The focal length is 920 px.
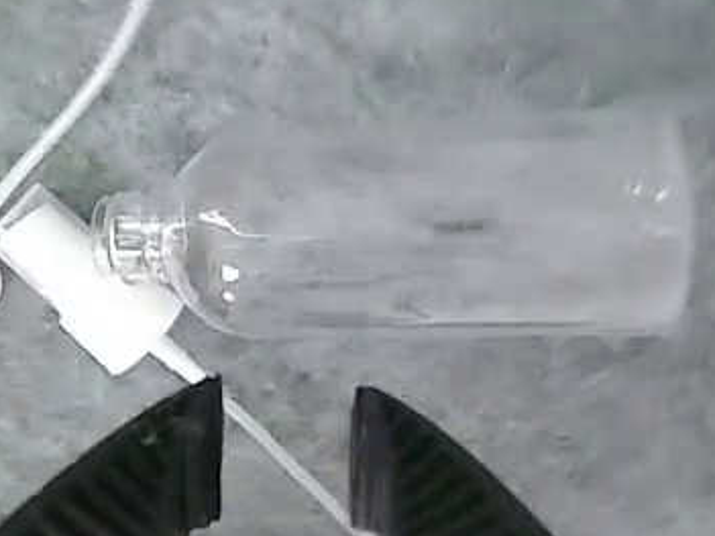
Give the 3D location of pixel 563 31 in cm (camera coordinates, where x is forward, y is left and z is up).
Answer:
(18.5, -4.1, 4.7)

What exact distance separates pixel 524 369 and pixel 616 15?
8.3 cm

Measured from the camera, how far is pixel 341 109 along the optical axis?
0.192 meters

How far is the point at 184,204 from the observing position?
200mm

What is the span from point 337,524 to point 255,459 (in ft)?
0.095

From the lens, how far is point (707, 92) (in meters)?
0.190

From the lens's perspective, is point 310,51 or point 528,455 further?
point 528,455

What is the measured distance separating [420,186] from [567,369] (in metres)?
0.059

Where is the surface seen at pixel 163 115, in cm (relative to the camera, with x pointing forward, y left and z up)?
(19.3, 4.1, 3.2)

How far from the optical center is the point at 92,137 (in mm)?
196

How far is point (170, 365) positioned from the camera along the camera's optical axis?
8.56 inches

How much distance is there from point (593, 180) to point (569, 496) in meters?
0.085

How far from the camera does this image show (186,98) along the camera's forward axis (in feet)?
0.630

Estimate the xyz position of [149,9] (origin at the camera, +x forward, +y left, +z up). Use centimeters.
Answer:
(18.4, 4.2, 5.2)

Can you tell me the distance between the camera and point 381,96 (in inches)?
7.52

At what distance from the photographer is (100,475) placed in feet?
0.361

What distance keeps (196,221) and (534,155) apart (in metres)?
0.074

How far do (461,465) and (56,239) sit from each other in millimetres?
113

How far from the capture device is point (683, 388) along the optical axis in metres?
0.221
